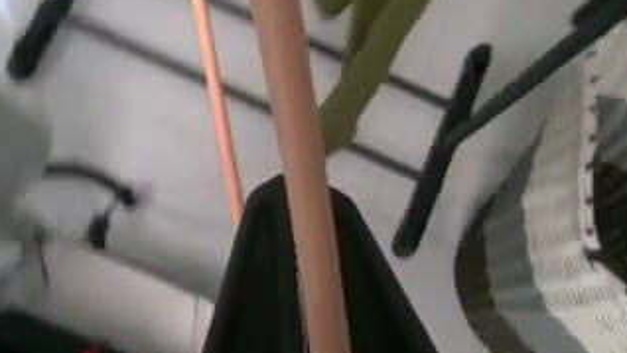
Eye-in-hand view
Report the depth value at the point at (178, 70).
Approximately 112.9 centimeters.
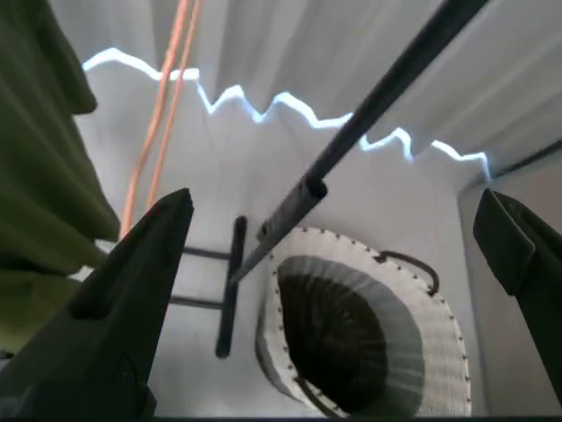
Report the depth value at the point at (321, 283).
Approximately 108.5 centimeters.
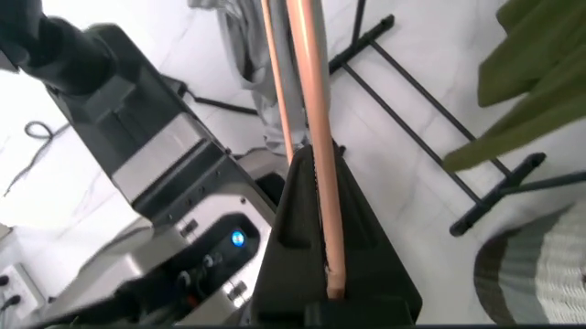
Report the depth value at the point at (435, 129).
Approximately 107.2 centimeters.
